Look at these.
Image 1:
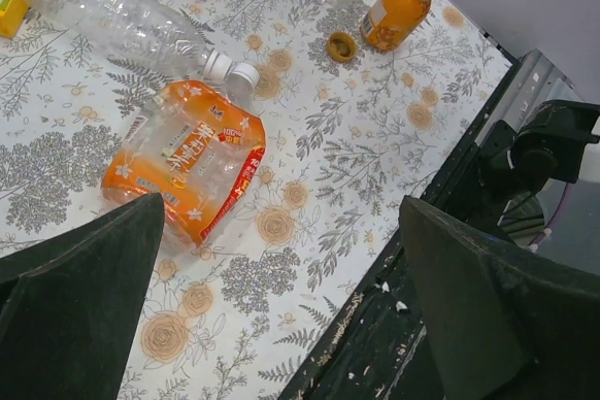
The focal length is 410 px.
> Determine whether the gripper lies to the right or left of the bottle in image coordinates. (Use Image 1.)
left
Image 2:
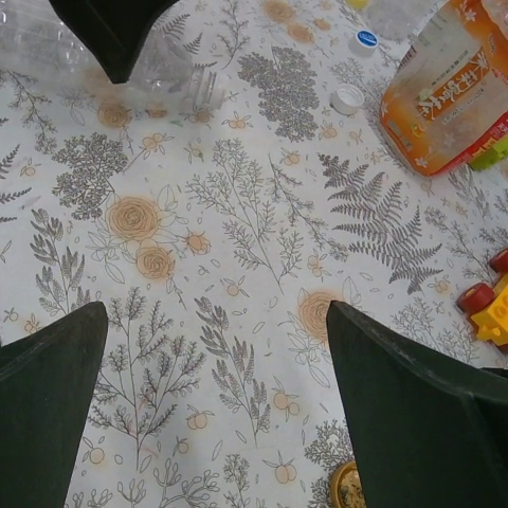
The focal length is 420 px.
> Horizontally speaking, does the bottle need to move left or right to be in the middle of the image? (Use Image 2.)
right
